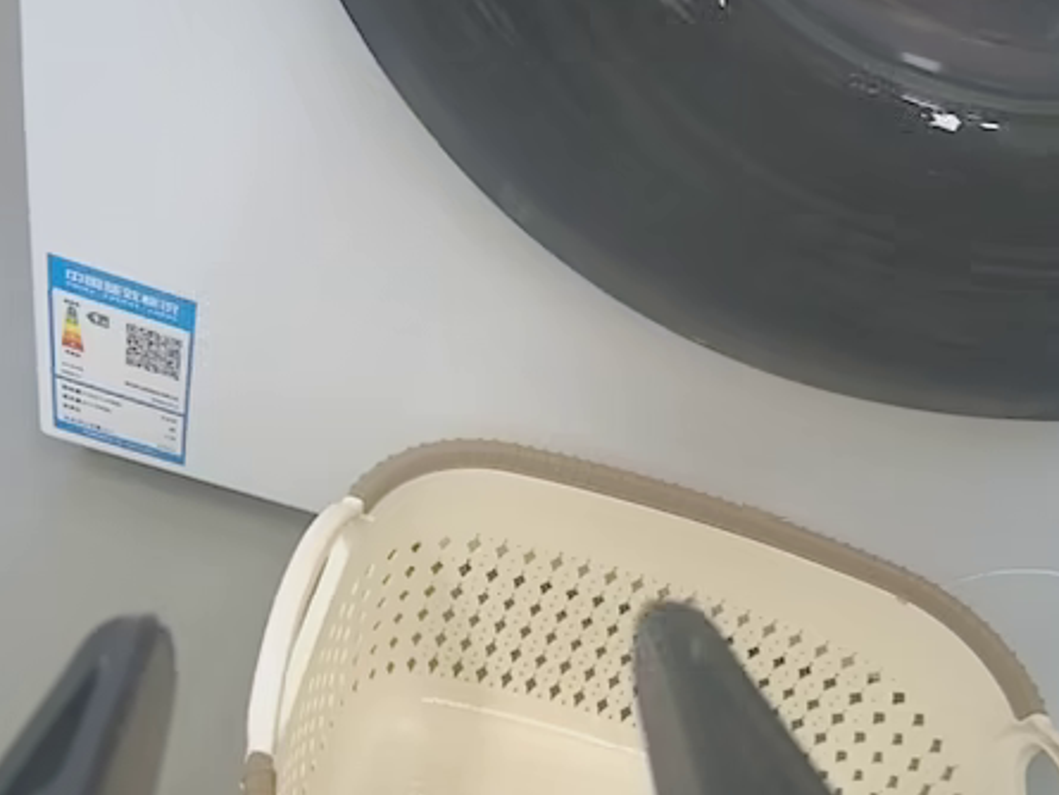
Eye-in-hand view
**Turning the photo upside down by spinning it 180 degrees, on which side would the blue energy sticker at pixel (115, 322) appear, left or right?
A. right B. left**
A. right

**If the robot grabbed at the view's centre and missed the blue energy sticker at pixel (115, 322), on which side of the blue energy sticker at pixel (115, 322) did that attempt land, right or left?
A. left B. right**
B. right

